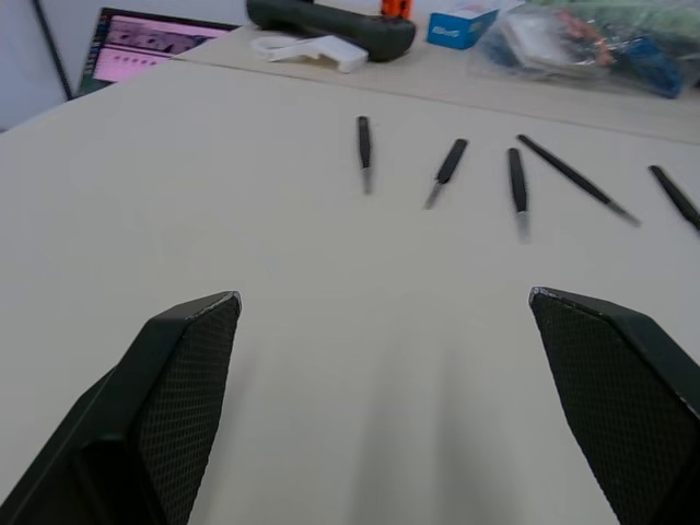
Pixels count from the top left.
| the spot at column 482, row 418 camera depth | 0.141 m |
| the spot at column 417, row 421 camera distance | 0.140 m |
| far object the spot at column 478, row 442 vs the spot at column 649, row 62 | the spot at column 649, row 62 |
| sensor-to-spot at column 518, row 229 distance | 0.227 m |
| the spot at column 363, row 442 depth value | 0.133 m |
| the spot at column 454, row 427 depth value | 0.139 m |
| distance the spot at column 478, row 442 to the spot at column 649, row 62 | 0.470 m |
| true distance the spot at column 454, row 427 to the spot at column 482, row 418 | 0.010 m |
